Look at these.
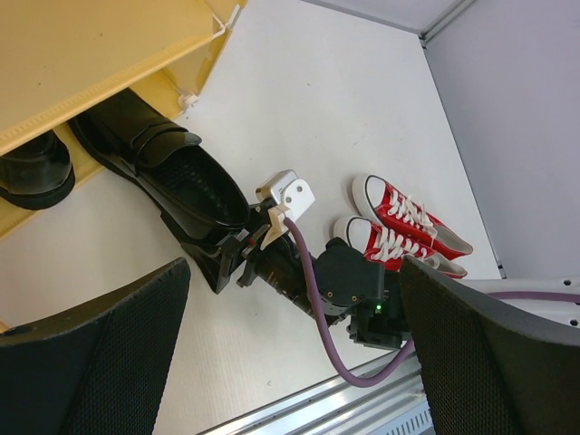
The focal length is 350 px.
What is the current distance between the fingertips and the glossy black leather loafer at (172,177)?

around 309 mm

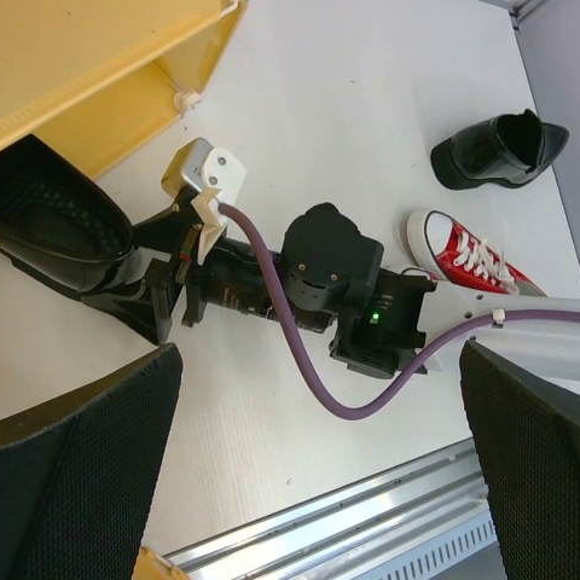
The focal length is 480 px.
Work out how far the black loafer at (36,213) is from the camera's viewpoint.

around 383 mm

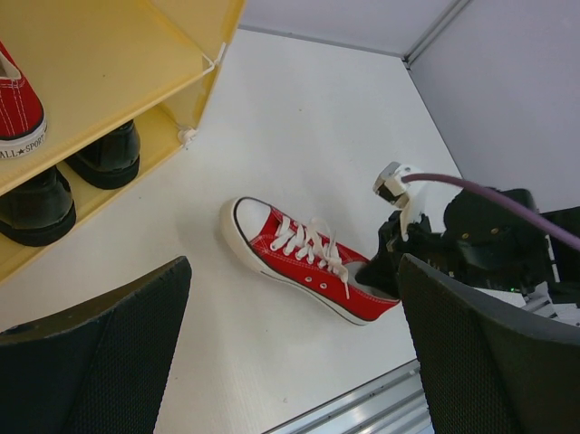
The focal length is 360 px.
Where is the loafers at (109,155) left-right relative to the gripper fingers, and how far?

left by 217 mm

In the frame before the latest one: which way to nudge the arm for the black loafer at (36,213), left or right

left

